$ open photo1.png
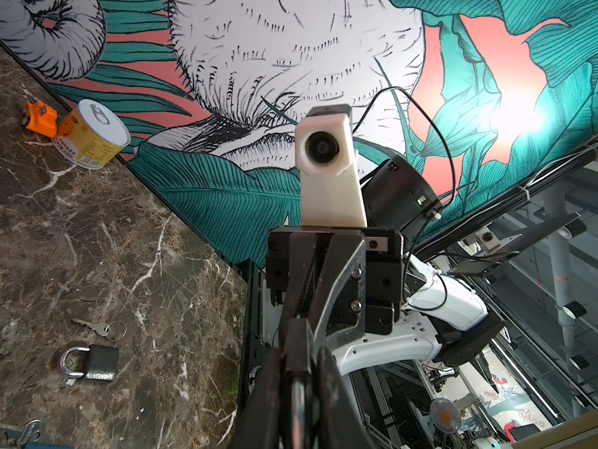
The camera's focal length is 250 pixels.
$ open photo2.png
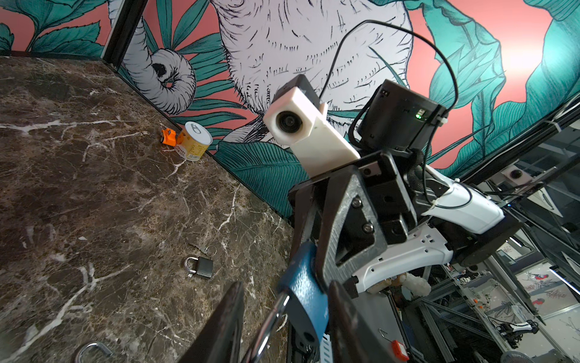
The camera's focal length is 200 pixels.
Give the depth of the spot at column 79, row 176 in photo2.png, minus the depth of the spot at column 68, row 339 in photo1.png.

6.8 centimetres

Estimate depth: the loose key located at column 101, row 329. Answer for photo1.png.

28.9 centimetres

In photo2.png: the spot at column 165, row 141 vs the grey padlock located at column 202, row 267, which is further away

the spot at column 165, row 141

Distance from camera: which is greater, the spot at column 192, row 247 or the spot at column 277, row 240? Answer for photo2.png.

the spot at column 277, row 240

